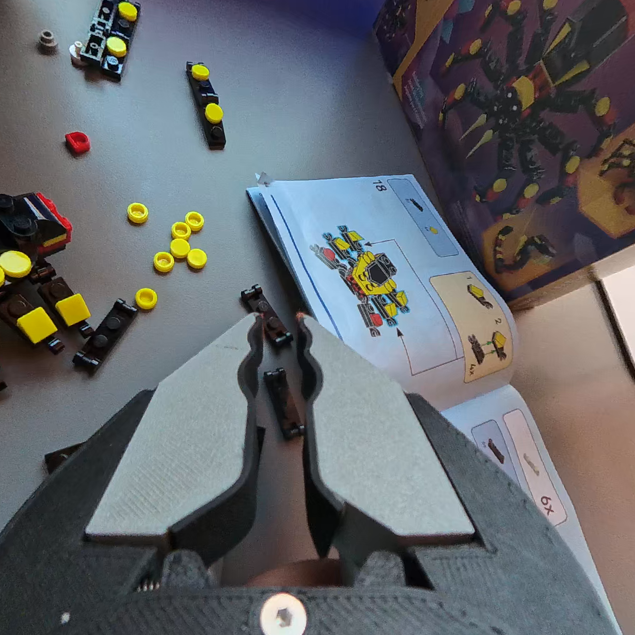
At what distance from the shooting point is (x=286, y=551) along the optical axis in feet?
0.436

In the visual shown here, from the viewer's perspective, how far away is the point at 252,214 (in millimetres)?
182

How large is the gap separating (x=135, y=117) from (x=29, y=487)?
0.157 metres

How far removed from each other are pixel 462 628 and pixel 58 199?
0.584ft

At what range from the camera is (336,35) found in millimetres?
254

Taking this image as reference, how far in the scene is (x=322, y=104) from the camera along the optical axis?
0.227 meters

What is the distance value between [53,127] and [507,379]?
0.235m

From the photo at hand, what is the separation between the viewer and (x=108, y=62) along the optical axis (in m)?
0.173

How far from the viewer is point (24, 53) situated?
0.538 ft

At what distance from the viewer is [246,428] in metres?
0.081

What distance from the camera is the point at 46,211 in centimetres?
12.1

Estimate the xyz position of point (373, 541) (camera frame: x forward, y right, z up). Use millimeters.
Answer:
(63, 9, -38)

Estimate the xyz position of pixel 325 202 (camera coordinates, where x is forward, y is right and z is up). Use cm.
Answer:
(19.3, 0.2, 5.4)

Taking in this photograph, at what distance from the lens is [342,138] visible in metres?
0.224

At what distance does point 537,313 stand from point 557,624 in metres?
0.209

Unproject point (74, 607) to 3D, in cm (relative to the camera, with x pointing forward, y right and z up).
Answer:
(4.7, -3.4, -4.1)

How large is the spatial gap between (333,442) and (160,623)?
44 mm
